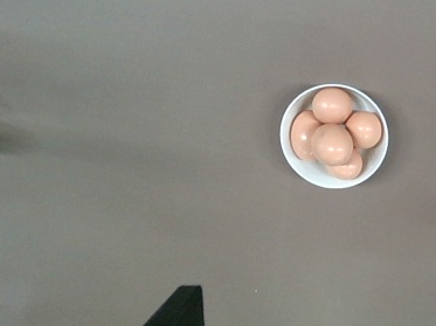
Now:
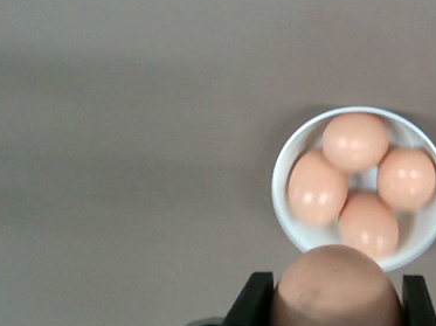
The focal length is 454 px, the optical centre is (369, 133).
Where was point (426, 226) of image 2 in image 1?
[374, 160]
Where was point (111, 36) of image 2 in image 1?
[181, 34]
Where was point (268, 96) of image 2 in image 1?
[279, 77]
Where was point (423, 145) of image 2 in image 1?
[375, 111]
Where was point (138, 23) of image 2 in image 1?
[199, 27]
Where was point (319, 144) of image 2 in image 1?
[310, 106]
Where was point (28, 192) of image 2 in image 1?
[113, 135]
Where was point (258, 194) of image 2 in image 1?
[268, 141]
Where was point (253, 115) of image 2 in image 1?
[268, 88]
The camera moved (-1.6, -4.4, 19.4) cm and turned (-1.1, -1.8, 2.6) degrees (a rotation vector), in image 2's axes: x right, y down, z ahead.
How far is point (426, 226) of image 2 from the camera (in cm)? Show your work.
In image 1: (374, 160)
Lens distortion: small
With the camera's turn undone = (374, 160) rotated by (1.1, 1.8, -2.6) degrees = (389, 151)
Parallax in y = 151 − 226 = -75 px
Pixels from centre = 151 − 133 = 18 px
Depth = (focal length × move down − pixels from centre × move ahead) ÷ parallax = (454 × (-4.4) − 18 × 19.4) ÷ (-75) = (-1997.6 − 349.2) ÷ (-75) = -2346.8 ÷ (-75) = 31.3 cm
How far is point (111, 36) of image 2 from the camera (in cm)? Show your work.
In image 1: (181, 34)
Lens distortion: small
With the camera's turn undone = (181, 34) rotated by (1.1, 1.8, -2.6) degrees = (192, 34)
Parallax in x = 192 − 111 = 81 px
Pixels from centre = 192 − 369 = -177 px
Depth = (focal length × move right − pixels from centre × move ahead) ÷ parallax = (454 × (-1.6) − (-177) × 19.4) ÷ 81 = (-726.4 − (-3433.8)) ÷ 81 = 2707.4 ÷ 81 = 33.4 cm
